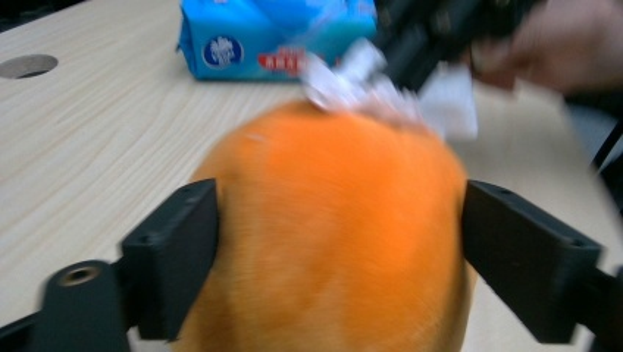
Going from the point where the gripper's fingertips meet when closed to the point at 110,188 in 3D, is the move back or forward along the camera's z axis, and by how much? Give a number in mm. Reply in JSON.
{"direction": "forward", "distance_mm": 95}

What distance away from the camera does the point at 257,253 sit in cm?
7.8

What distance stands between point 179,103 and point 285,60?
102 mm

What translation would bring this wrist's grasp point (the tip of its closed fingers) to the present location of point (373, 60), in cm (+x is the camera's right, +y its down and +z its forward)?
(1.4, -5.1, 0.9)

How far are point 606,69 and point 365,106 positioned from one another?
0.550ft

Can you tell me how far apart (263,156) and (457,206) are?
0.061 metres

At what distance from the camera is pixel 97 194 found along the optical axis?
0.204 m

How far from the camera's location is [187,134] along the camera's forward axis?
0.250m

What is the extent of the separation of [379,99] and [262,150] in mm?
51

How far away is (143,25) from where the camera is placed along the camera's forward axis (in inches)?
15.18

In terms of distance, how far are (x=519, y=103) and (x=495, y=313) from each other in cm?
24.3

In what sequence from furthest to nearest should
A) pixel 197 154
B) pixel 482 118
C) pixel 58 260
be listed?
pixel 482 118 → pixel 197 154 → pixel 58 260

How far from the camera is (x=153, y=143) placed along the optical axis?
241mm

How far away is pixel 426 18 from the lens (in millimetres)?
136

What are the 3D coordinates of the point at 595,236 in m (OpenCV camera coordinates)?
(0.190, 0.041, 0.209)

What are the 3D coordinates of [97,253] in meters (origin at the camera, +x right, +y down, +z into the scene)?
(-0.118, 0.043, 0.175)

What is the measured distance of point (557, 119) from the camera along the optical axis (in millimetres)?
308

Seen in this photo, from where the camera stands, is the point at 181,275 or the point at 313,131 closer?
the point at 181,275

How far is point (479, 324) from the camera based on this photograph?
163mm

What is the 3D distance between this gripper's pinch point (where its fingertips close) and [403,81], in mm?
51

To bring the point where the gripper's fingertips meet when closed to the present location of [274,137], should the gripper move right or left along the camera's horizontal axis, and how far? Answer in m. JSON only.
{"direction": "left", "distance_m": 0.021}

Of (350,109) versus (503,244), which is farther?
(350,109)

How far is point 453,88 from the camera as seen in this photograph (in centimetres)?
13.4

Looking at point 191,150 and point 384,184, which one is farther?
point 191,150

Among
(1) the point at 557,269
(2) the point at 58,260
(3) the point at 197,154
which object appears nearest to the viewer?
(1) the point at 557,269

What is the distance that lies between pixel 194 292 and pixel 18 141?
25.3 centimetres

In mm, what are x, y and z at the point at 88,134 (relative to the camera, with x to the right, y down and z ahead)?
(-170, -32, 243)
